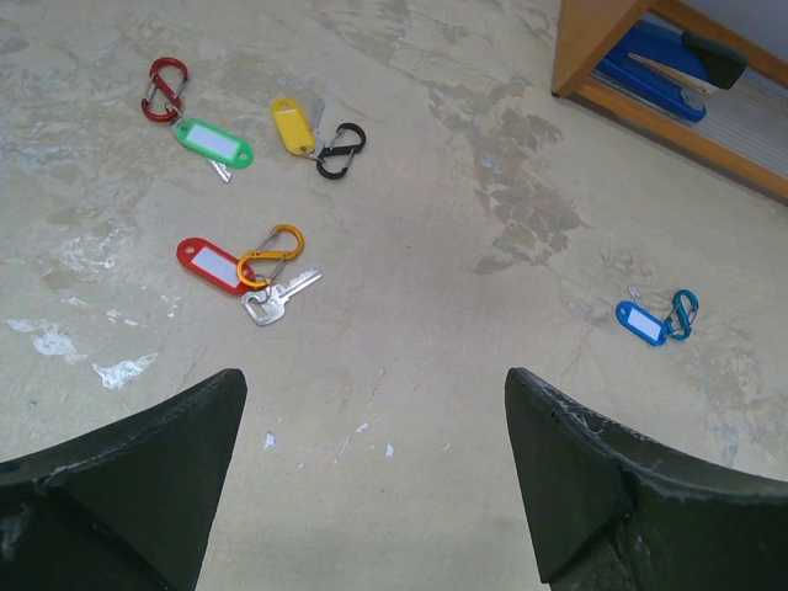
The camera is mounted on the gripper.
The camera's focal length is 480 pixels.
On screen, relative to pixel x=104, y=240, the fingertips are lower.
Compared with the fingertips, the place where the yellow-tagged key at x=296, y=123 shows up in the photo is higher.
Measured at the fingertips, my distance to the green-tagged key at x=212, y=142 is 0.24 meters.
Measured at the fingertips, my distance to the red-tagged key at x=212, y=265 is 0.18 meters.
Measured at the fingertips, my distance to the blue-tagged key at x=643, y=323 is 0.31 meters.
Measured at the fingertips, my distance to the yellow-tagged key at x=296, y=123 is 0.25 meters.
